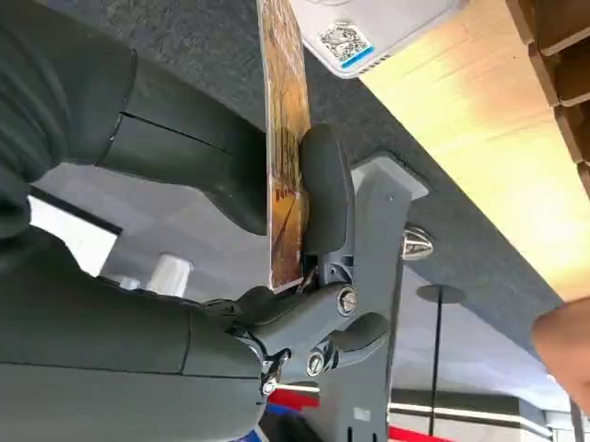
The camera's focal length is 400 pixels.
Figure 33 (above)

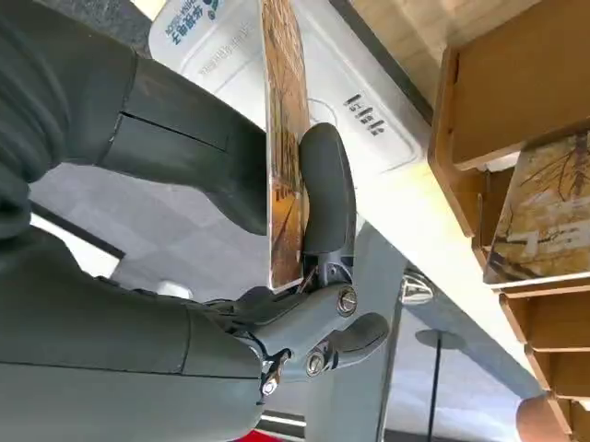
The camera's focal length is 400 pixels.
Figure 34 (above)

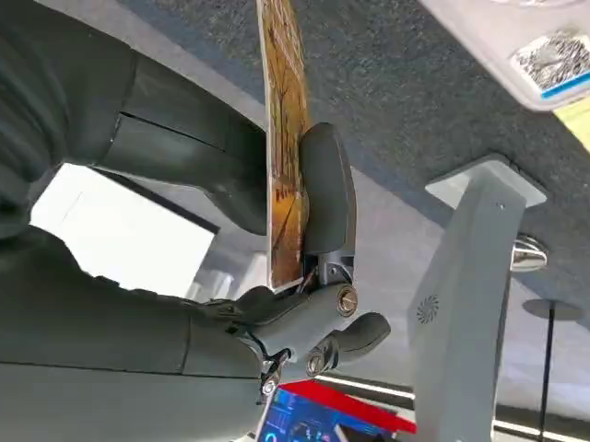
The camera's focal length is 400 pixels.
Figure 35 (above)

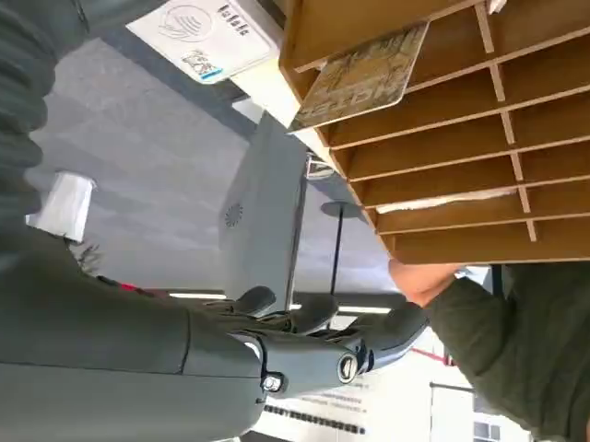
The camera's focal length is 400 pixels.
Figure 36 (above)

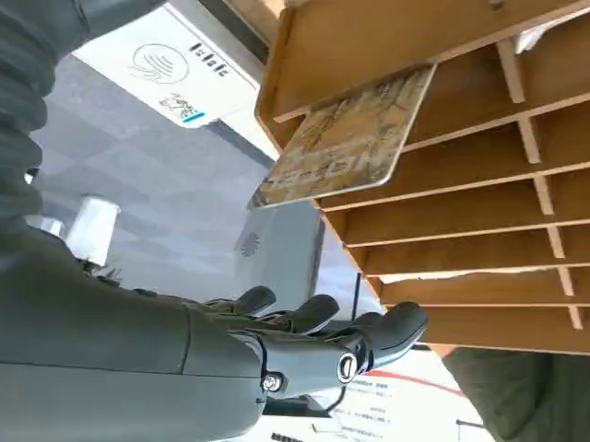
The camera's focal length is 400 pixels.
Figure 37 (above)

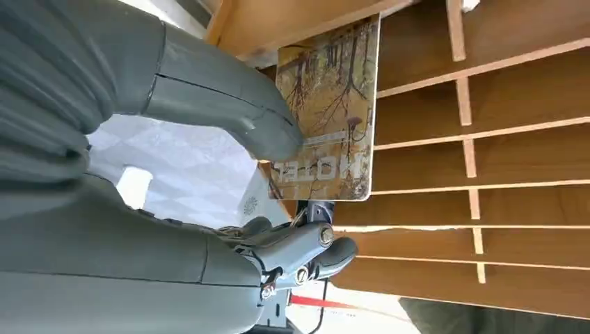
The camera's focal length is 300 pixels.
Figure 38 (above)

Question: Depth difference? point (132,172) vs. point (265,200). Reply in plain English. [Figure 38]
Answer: I'd say 132.2cm.

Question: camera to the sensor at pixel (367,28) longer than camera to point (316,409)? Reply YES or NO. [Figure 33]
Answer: NO

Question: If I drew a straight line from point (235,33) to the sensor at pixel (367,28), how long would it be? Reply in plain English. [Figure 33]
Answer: Straight line: 105.6cm.

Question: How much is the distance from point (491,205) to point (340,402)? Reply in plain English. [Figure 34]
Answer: The distance is about 114.8cm.

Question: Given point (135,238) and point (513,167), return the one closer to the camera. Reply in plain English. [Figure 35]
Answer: Point (513,167) sits closer.

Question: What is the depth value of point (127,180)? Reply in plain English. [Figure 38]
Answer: It's about 263.3cm away.

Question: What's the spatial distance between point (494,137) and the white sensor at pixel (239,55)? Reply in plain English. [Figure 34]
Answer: 11.2cm

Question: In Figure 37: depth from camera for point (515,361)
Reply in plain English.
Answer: That's 59.7cm.

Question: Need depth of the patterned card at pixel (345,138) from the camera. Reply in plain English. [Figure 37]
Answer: I'd say 12.8cm.

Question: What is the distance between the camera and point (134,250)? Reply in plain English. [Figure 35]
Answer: It's roughly 244.7cm from the lens.

